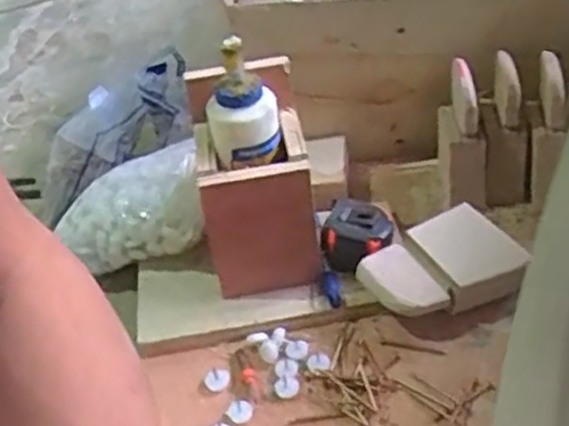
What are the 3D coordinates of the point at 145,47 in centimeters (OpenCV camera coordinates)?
(-21.5, -25.6, 120.8)

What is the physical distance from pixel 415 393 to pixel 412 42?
1.221ft

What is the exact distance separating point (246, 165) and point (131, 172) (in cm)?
19.9

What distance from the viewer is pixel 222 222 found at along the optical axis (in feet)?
2.27

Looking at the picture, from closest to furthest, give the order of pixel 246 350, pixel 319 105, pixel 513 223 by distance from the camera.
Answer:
pixel 246 350 → pixel 513 223 → pixel 319 105

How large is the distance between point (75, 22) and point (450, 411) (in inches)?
42.33

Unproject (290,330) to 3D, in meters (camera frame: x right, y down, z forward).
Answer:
(0.005, 0.108, 0.736)

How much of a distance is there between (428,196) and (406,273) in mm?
197

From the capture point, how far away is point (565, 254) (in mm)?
124

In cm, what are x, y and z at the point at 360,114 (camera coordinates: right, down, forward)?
(8.7, -11.3, 89.7)

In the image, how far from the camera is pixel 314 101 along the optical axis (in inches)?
35.46

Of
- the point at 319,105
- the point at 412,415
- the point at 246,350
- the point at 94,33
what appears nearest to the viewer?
the point at 412,415

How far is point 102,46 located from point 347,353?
0.87 meters

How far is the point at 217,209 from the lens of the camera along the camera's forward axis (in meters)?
0.68

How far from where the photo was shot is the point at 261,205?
0.69m

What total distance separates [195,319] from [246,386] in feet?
0.33

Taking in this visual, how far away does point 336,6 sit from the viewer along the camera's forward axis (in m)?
0.82

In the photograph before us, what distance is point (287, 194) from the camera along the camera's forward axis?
69.4 centimetres

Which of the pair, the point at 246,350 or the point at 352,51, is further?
the point at 352,51

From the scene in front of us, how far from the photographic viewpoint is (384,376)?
670 millimetres

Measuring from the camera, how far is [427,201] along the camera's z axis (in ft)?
2.89

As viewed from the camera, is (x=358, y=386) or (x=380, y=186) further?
(x=380, y=186)

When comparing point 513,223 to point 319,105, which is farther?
point 319,105
